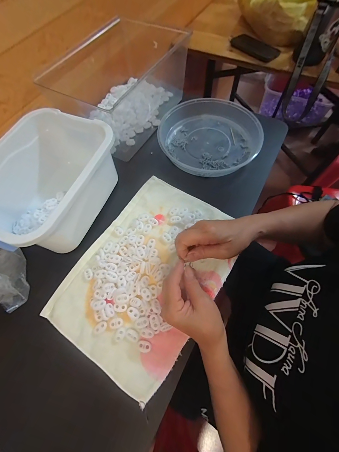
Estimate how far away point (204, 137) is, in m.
0.451
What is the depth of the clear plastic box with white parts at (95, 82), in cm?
49.1
